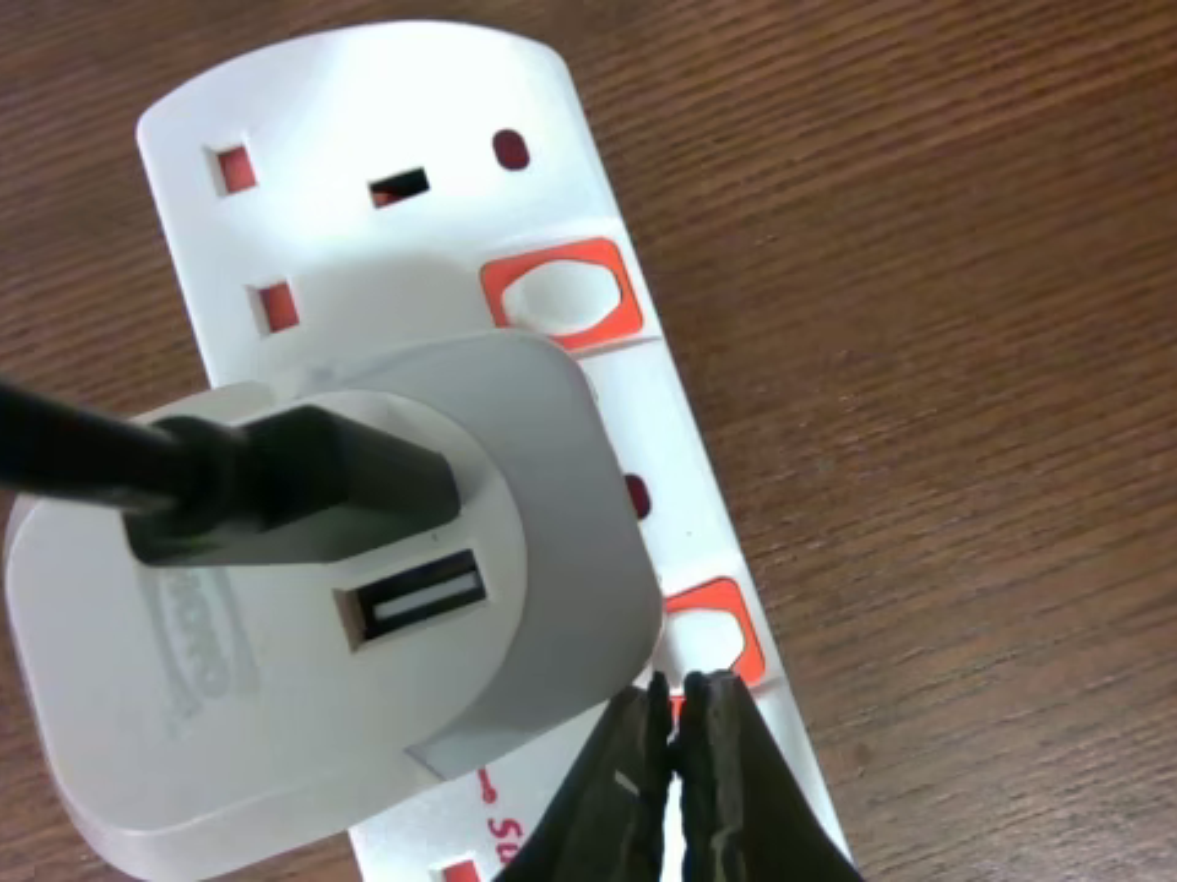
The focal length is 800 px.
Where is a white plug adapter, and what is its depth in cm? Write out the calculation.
Pixel: (266, 697)
Edge pixels: (32, 697), (623, 486)
Apparent span = √((623 − 32)² + (697 − 486)²) = 628 px
True span ≈ 6.2 cm
Depth = focal length × true span / apparent span = 800 × 6.2 / 628 = 7.9 cm
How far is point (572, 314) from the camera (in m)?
0.12
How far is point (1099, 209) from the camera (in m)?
0.14
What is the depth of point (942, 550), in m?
0.14
